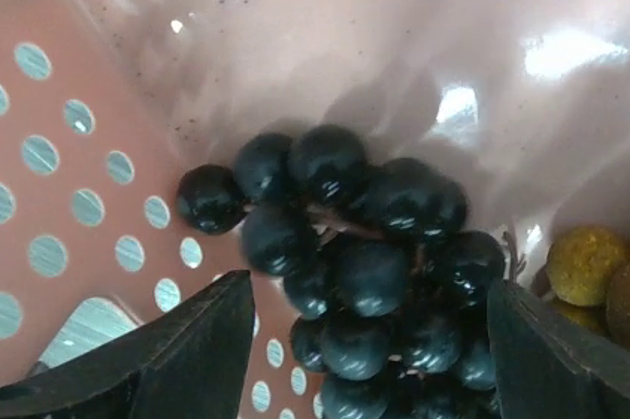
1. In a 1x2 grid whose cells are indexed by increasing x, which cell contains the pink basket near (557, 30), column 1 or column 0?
Column 1.
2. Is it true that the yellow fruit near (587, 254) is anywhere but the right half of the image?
No.
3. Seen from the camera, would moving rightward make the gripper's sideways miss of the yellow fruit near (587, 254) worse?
No.
